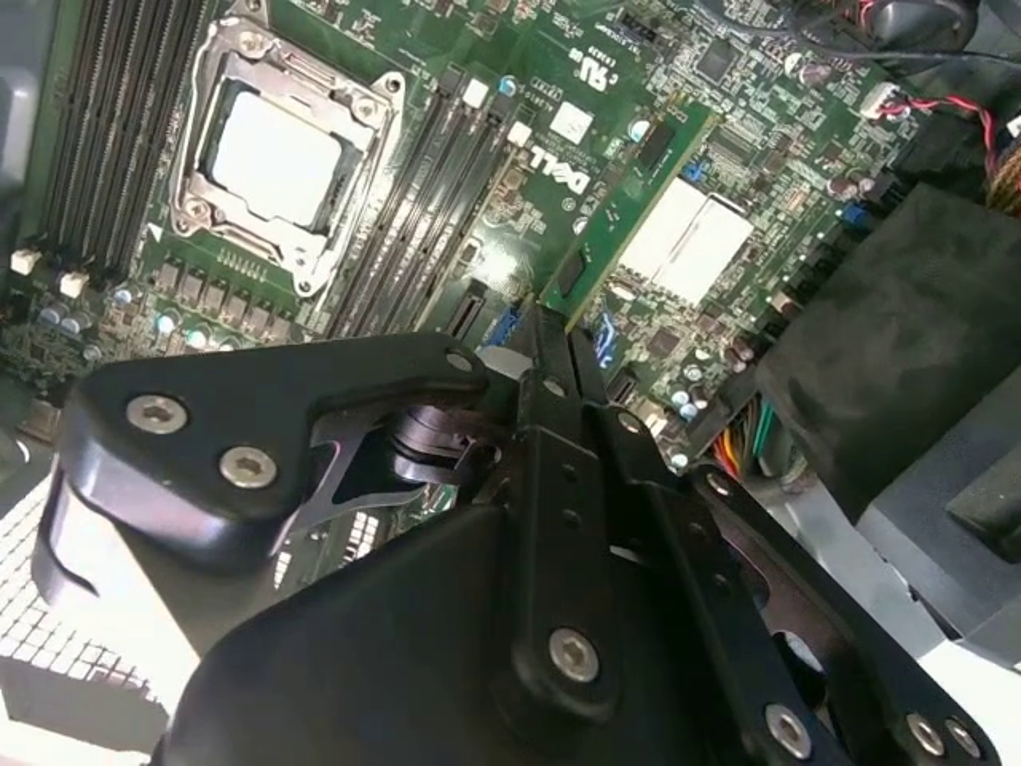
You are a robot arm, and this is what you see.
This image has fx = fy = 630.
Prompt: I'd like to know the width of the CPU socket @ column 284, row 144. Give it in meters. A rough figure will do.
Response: 0.08 m, roughly.

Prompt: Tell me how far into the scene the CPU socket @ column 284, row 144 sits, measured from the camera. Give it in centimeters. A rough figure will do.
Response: 24 cm or so.

